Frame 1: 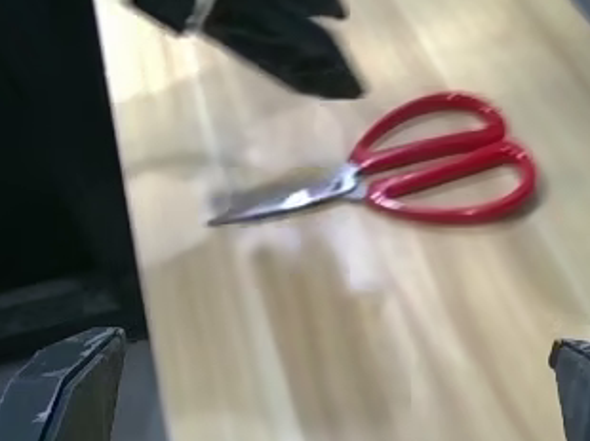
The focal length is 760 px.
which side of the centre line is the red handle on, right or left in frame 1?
right
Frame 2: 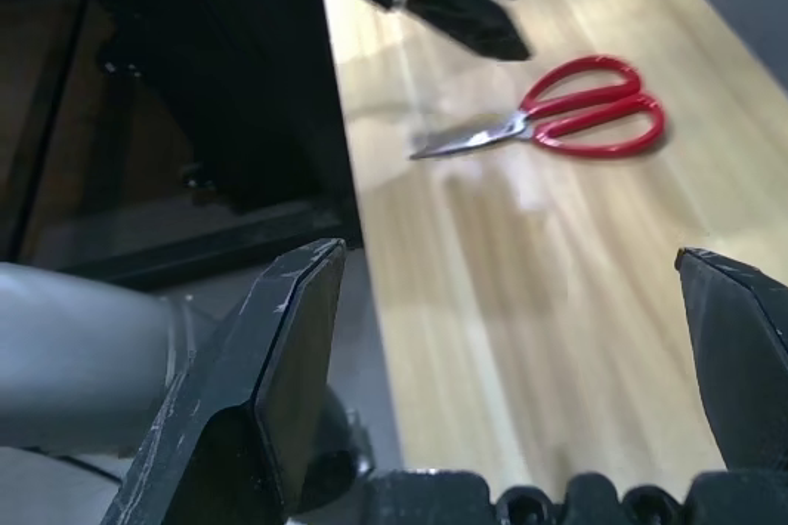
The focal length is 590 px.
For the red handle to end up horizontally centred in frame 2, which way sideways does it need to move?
left
